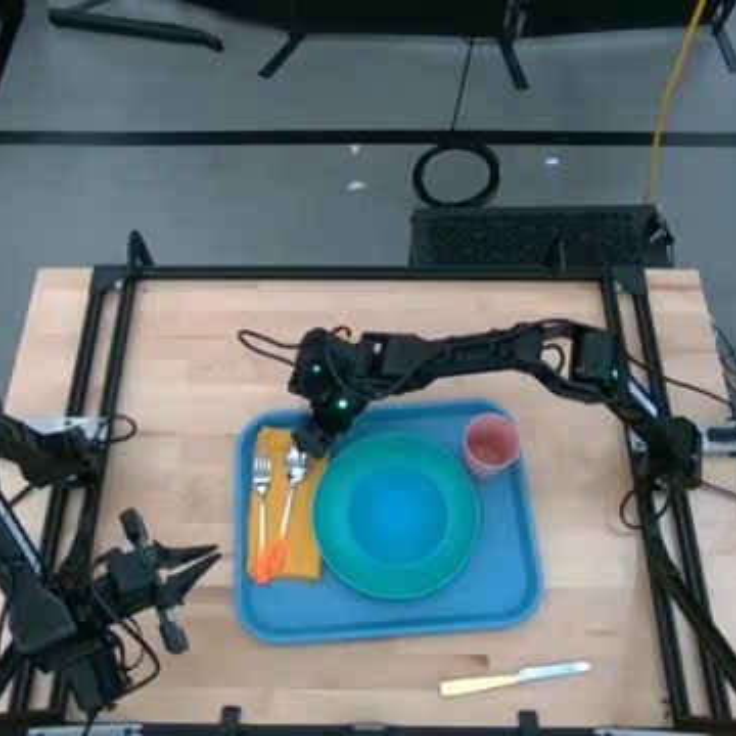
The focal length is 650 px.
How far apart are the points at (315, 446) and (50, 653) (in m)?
0.393
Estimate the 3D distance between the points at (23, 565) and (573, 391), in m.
0.623
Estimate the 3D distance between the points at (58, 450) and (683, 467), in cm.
86.3
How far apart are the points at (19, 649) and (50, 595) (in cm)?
6.3
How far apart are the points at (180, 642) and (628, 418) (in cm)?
61.2
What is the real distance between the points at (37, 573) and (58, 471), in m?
0.234
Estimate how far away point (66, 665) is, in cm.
72.3
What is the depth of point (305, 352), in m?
0.896
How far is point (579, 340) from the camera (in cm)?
77.4
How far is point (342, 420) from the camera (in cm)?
95.3
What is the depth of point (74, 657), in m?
0.726
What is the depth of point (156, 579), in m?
0.800
